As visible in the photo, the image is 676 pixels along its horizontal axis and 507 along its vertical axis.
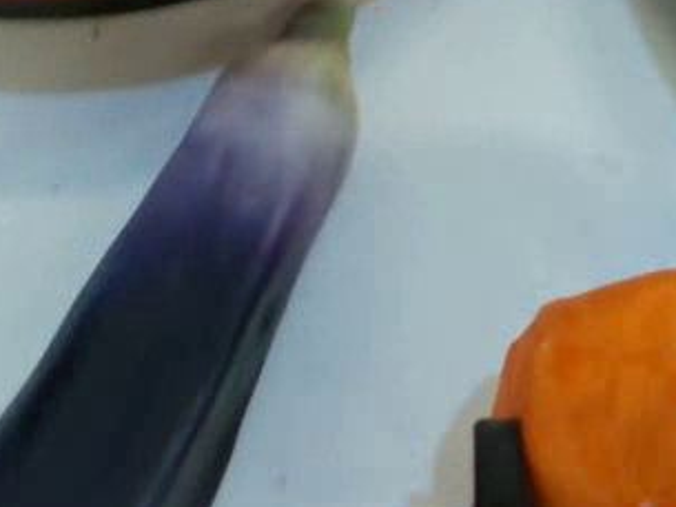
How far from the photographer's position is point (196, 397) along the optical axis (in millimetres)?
245

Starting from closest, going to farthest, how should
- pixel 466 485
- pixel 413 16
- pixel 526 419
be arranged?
pixel 526 419
pixel 466 485
pixel 413 16

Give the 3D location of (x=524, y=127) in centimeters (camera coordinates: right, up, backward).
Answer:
(3.9, 2.7, -28.2)

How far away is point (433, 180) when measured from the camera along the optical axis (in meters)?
0.282

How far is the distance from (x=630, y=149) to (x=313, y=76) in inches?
2.66

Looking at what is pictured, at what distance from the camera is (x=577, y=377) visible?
0.173 m

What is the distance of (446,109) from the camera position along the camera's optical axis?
285 millimetres

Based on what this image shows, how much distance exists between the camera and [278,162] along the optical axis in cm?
26.4

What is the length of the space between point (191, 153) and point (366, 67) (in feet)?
0.156

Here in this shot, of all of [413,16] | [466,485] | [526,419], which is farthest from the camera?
[413,16]

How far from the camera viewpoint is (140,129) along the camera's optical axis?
29.5cm

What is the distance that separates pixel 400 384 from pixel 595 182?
0.192 ft

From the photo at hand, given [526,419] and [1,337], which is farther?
[1,337]

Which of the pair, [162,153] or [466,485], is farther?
[162,153]

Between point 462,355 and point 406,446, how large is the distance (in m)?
0.021

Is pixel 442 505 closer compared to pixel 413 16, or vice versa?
pixel 442 505

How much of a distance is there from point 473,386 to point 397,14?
0.275 feet

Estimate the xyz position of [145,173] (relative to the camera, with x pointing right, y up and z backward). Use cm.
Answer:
(-4.1, 1.7, -29.2)

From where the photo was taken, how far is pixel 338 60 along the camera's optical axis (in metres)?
0.281

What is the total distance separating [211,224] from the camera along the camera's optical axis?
258 mm

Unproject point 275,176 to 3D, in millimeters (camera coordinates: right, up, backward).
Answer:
(-12, 15, -262)

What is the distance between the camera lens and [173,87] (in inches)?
11.65

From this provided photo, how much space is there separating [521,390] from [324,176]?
10.0cm
